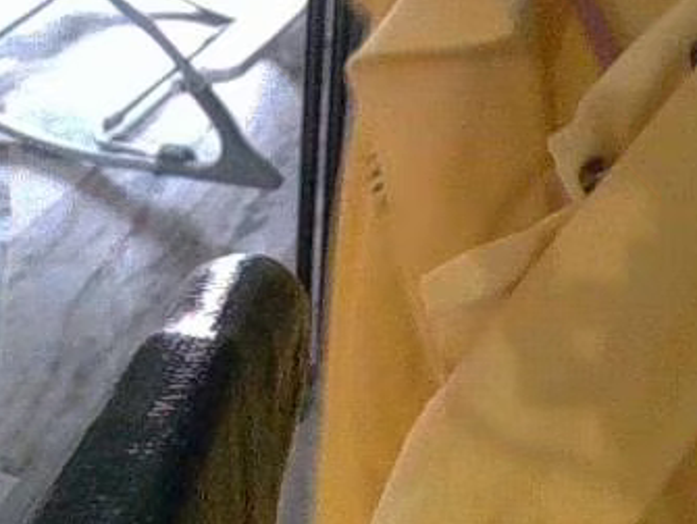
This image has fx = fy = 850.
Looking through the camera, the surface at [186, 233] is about 107 cm away.
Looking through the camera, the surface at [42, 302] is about 99 cm away.
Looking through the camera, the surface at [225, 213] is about 109 cm away.
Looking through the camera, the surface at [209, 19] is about 135 cm away.
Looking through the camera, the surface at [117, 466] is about 6 cm away.
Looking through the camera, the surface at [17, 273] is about 101 cm away.
